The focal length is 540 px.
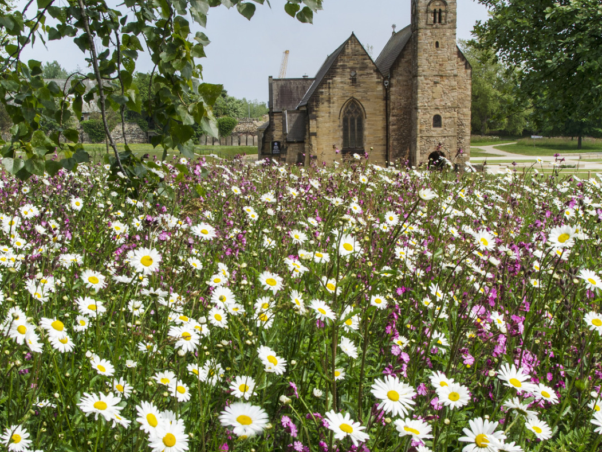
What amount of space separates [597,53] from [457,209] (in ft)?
34.6

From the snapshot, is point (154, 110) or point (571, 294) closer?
point (154, 110)

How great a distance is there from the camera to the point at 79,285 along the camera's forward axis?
2.97 meters

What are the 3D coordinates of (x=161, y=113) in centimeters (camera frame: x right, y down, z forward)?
(-57, -46, 218)

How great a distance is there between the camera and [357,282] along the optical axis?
3.09 meters

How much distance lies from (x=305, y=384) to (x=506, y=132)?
84.7 m

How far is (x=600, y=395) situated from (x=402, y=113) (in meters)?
33.6

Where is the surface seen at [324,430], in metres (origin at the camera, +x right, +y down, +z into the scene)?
(0.08, 0.72, 1.92)

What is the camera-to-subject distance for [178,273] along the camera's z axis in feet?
9.60

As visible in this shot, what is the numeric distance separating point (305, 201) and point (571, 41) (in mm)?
11714

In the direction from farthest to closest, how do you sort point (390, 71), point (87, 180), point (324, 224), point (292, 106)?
1. point (292, 106)
2. point (390, 71)
3. point (87, 180)
4. point (324, 224)

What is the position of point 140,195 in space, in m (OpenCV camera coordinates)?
(-0.76, -0.14, 2.50)

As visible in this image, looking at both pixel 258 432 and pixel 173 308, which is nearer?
pixel 258 432

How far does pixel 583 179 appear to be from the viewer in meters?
7.88

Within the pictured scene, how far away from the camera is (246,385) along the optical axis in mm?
1870

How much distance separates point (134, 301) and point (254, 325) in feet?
1.97

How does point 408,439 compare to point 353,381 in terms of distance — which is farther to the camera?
point 353,381

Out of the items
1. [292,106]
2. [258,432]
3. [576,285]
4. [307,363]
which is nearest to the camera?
[258,432]

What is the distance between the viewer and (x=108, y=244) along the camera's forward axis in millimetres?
3518

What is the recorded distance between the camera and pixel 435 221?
4822 mm

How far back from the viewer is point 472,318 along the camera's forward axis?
270 cm

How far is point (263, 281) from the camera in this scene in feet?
9.07

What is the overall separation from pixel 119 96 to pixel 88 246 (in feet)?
6.64
